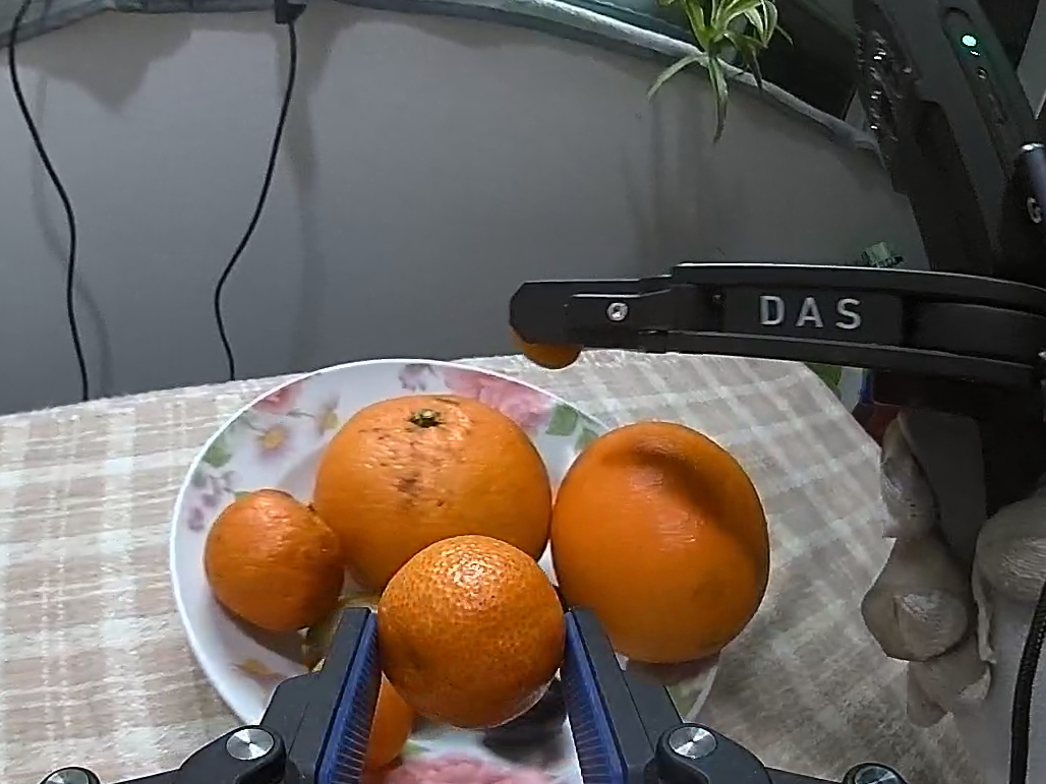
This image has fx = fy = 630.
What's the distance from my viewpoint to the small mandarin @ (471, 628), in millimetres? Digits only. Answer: 100
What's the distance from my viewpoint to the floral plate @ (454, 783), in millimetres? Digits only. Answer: 138
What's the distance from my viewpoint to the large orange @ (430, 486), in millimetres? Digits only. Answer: 165
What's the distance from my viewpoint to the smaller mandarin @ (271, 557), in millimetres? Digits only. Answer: 144
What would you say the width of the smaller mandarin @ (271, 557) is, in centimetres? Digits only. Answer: 3.7
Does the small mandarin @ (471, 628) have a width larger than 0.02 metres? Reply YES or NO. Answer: YES
